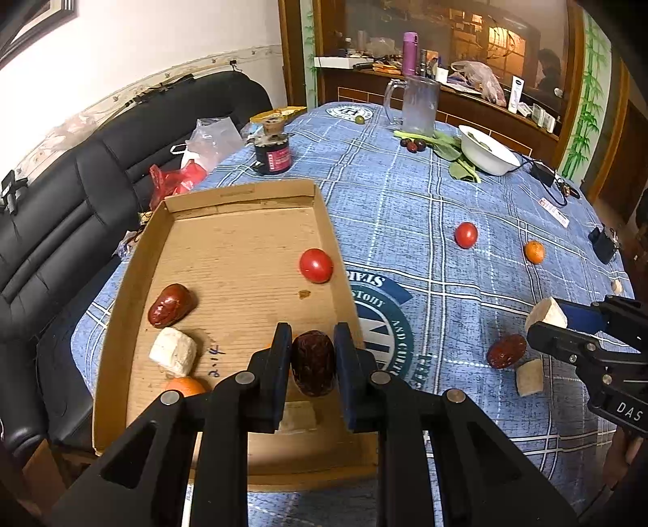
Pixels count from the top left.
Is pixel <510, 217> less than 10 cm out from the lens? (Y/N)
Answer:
N
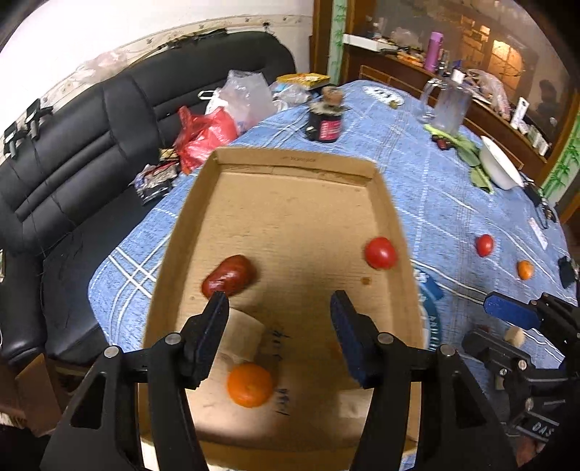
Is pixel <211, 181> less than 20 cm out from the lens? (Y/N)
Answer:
N
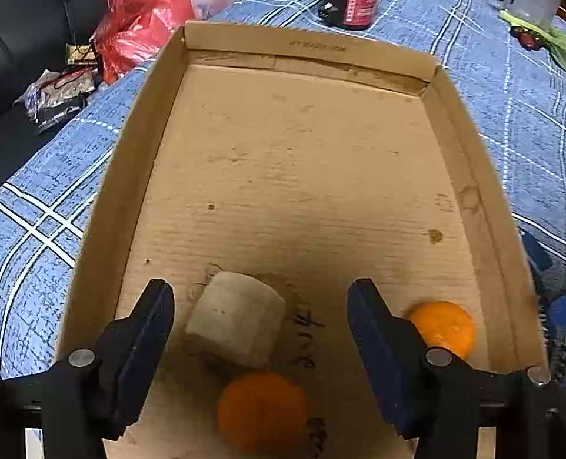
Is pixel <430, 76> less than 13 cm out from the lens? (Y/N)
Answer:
N
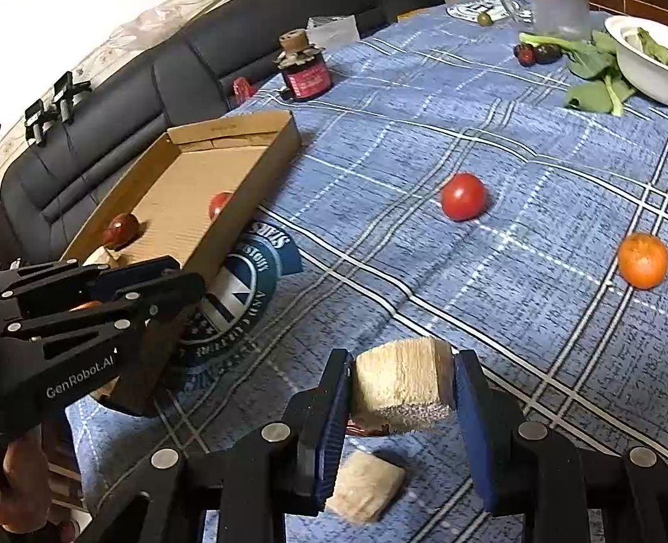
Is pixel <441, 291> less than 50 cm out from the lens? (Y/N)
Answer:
Y
